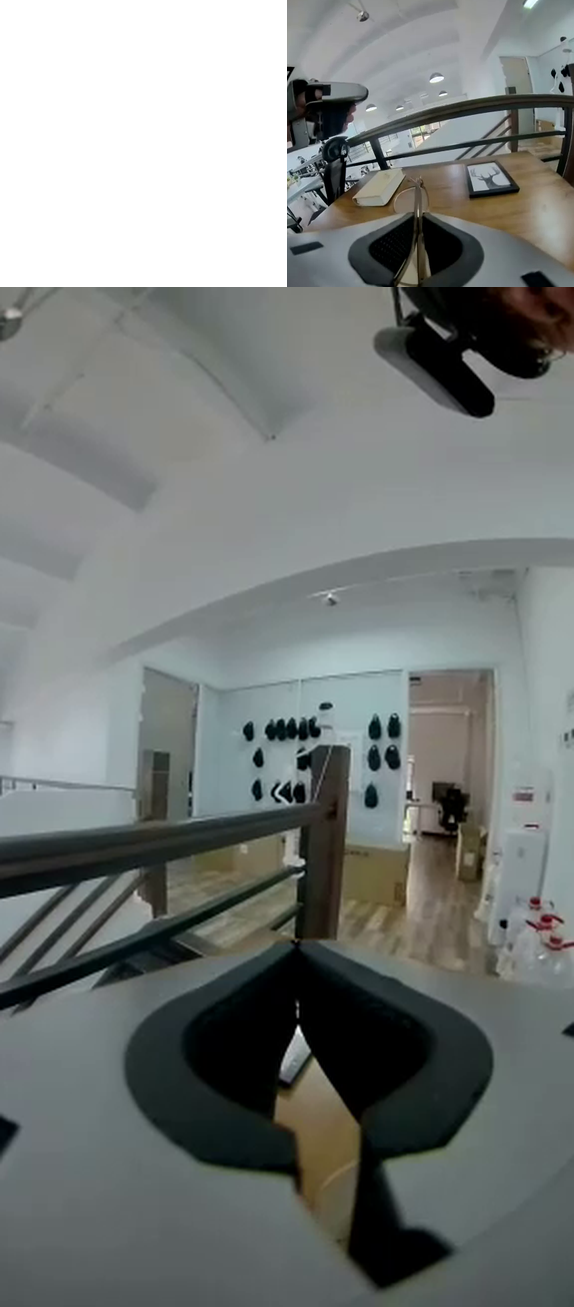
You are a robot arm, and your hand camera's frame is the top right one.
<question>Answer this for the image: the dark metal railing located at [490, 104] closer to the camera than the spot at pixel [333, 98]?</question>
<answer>No.</answer>
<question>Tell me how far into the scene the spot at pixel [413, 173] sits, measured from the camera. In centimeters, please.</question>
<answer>49.7 cm.</answer>
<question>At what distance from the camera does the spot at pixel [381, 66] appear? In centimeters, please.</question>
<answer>330.6 cm.</answer>
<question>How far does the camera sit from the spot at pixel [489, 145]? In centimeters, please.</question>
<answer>186.9 cm.</answer>
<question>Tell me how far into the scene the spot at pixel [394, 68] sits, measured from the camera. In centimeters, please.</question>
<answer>364.6 cm.</answer>
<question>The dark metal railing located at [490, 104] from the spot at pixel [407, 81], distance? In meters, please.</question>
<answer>5.249 m.</answer>
